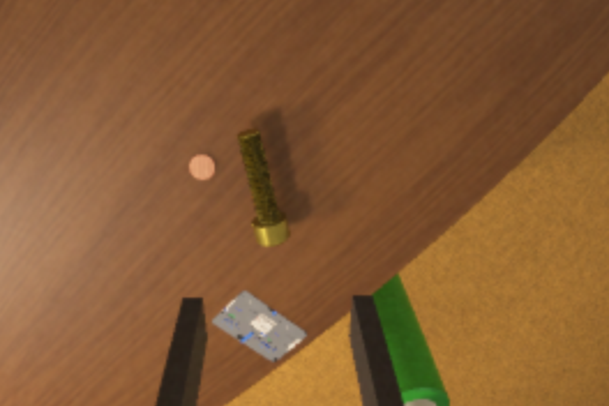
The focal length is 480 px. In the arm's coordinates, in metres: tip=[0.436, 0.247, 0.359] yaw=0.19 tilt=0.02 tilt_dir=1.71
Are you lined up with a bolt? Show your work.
Bolt: at (268, 217)
Spot straight below the gripper: (275, 106)
Offset right in the picture ≈ -0.006 m
Offset up in the picture ≈ -0.090 m
Picture right, in the arm's axes = (cos(yaw), sin(yaw)) = (cos(0.19), sin(0.19)) = (0.982, 0.189)
Picture up, in the arm's axes = (-sin(yaw), cos(yaw)) = (-0.189, 0.982)
Move = offset right · picture right + offset up · picture up = -0.006 · (0.982, 0.189) + (-0.090) · (-0.189, 0.982) = (0.011, -0.090) m
Goal = tip + move = (0.436, 0.247) + (0.011, -0.090) = (0.447, 0.157) m
Distance to move = √(0.011² + (-0.090)²) = 0.091 m
Lined up (within 0.02 m)? 0.091 ≥ 0.02, so no
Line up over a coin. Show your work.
Coin: at (201, 167)
Spot straight below the gripper: (275, 106)
Offset right in the picture ≈ -0.064 m
Offset up in the picture ≈ -0.052 m
Picture right, in the arm's axes = (cos(yaw), sin(yaw)) = (cos(0.19), sin(0.19)) = (0.982, 0.189)
Picture up, in the arm's axes = (-sin(yaw), cos(yaw)) = (-0.189, 0.982)
Move = offset right · picture right + offset up · picture up = -0.064 · (0.982, 0.189) + (-0.052) · (-0.189, 0.982) = (-0.053, -0.063) m
Goal = tip + move = (0.436, 0.247) + (-0.053, -0.063) = (0.383, 0.184) m
Distance to move = √((-0.053)² + (-0.063)²) = 0.082 m
Lined up already (within 0.02 m)? 0.082 ≥ 0.02, so no
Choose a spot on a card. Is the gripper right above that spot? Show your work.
Card: at (259, 326)
Spot straight below the gripper: (275, 106)
Offset right in the picture ≈ -0.019 m
Offset up in the picture ≈ -0.226 m
Picture right, in the arm's axes = (cos(yaw), sin(yaw)) = (cos(0.19), sin(0.19)) = (0.982, 0.189)
Picture up, in the arm's axes = (-sin(yaw), cos(yaw)) = (-0.189, 0.982)
Move = offset right · picture right + offset up · picture up = -0.019 · (0.982, 0.189) + (-0.226) · (-0.189, 0.982) = (0.024, -0.226) m
Goal = tip + move = (0.436, 0.247) + (0.024, -0.226) = (0.460, 0.021) m
Distance to move = √(0.024² + (-0.226)²) = 0.227 m
Lined up (within 0.02 m)? 0.227 ≥ 0.02, so no
